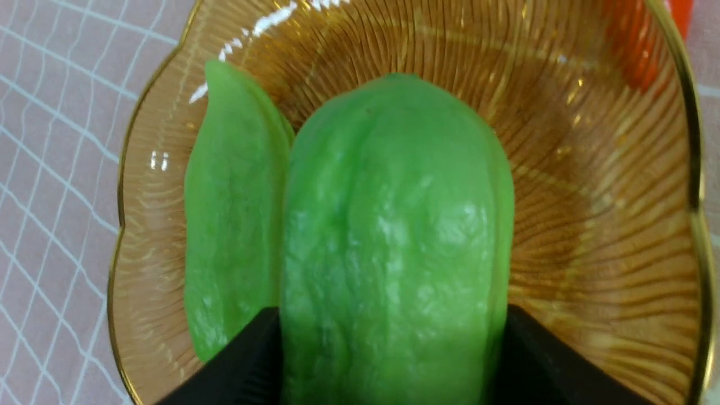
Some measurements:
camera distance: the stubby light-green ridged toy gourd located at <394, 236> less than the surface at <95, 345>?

yes

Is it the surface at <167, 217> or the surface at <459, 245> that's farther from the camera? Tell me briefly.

Probably the surface at <167, 217>.

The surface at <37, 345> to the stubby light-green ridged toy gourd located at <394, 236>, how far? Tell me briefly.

Roughly 38.9 centimetres in a straight line.

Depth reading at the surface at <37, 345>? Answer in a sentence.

It's about 37.0 centimetres away.

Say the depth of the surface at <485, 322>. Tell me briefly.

Close to 8.8 centimetres.

